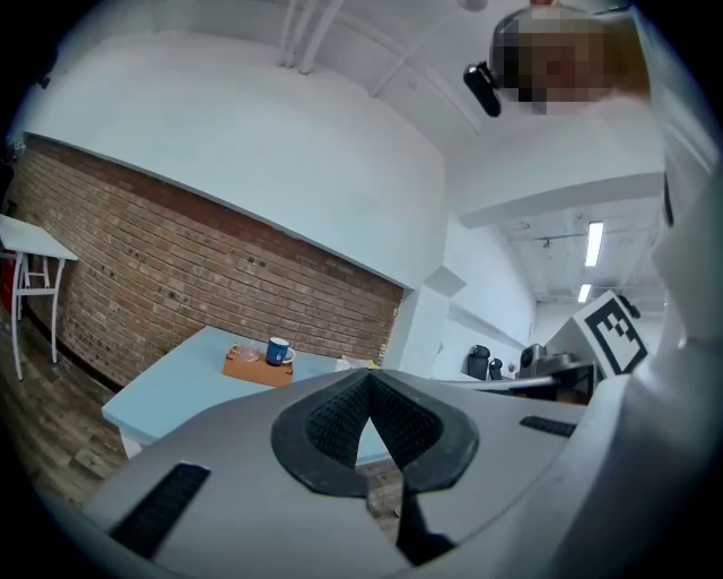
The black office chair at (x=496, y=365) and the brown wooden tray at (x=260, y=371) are 309.6 cm apart.
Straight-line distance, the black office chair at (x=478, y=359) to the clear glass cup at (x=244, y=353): 259.9 cm.
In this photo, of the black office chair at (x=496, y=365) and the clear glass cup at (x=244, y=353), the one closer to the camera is the clear glass cup.
